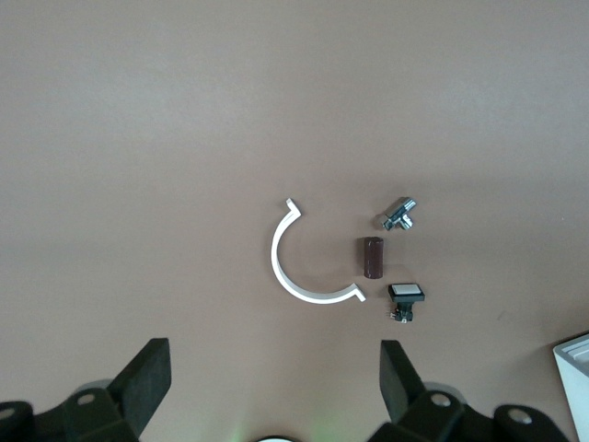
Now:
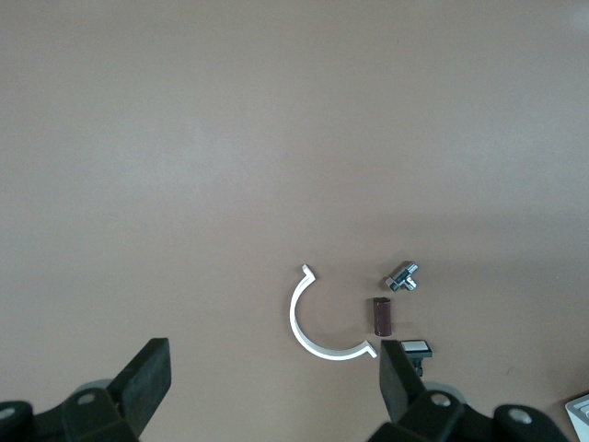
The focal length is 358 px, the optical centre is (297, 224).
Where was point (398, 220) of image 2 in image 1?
[397, 150]
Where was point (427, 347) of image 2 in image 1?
[419, 291]
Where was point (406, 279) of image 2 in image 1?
[402, 217]
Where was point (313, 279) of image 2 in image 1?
[298, 215]
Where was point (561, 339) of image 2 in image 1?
[558, 283]
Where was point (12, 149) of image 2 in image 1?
out of view
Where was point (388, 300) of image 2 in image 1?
[381, 240]
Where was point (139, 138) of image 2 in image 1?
[88, 39]
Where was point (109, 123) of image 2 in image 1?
[47, 17]
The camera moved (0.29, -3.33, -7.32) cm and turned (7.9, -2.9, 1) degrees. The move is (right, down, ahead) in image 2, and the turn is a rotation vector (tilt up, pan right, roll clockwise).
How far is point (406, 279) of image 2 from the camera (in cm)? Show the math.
Same point in image 1: (402, 217)
Lens distortion: small
Without the rotation = (402, 217) rotated by (-7.9, 2.9, -1) degrees = (423, 265)
Disparity in x = 423 - 406 = 17 px
Pixels from centre = 423 - 297 = 126 px
Depth = (focal length * move right - pixels from centre * move ahead) / disparity = (358 * 0.29 - 126 * (-7.32)) / 17 = (103.82 - (-922.32)) / 17 = 1026.14 / 17 = 60.4 cm
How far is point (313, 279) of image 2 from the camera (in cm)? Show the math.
Same point in image 1: (298, 215)
Lens distortion: small
Without the rotation = (298, 215) rotated by (-7.9, 2.9, -1) degrees = (317, 264)
Disparity in y = 264 - 279 = -15 px
Pixels from centre = 264 - 224 = 40 px
Depth = (focal length * move down - pixels from centre * move ahead) / disparity = (358 * (-3.33) - 40 * (-7.32)) / (-15) = (-1192.14 - (-292.8)) / (-15) = -899.34 / (-15) = 60.0 cm
